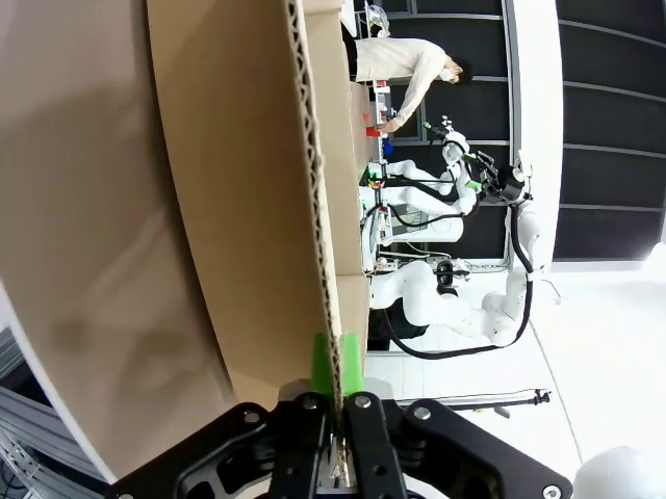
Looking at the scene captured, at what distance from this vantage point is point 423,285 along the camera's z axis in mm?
1183

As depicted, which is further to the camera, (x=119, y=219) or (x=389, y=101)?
(x=389, y=101)

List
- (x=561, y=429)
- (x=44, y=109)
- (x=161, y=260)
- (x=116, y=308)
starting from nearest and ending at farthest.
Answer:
(x=44, y=109) < (x=116, y=308) < (x=161, y=260) < (x=561, y=429)

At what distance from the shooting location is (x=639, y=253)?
180.08 inches

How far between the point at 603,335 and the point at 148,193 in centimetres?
467.2

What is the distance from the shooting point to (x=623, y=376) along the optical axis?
285.1cm

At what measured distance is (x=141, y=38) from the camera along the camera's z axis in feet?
0.599

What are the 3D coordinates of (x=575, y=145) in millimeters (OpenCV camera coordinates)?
(3211, -1455, 4115)

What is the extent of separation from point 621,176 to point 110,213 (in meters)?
5.899

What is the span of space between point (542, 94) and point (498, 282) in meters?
2.633

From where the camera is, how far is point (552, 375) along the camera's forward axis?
316.6cm

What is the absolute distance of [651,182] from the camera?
407.7cm

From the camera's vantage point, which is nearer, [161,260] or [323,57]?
[161,260]

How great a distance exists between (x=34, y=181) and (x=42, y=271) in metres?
0.040

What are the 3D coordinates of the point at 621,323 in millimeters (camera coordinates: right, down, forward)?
(3505, 834, 3573)

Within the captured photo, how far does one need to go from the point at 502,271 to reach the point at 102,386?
5704 mm

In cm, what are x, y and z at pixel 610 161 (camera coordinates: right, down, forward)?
(384.1, -129.4, 411.2)

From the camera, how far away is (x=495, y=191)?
2.995 ft

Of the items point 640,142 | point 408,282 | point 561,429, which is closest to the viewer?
point 408,282

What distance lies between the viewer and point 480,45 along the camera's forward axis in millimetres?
3864

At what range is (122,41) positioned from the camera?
168 millimetres

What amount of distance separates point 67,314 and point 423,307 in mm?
1093

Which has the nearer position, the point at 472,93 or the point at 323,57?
the point at 323,57
